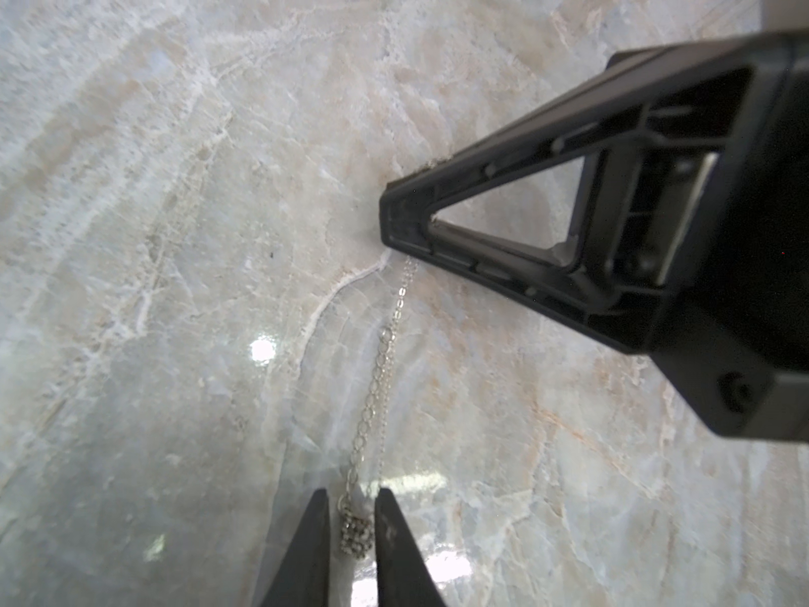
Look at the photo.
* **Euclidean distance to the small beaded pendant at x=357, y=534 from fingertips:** 12mm
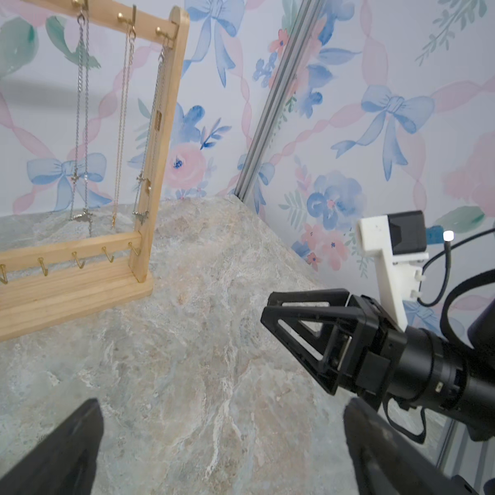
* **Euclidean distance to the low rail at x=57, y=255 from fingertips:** 357mm
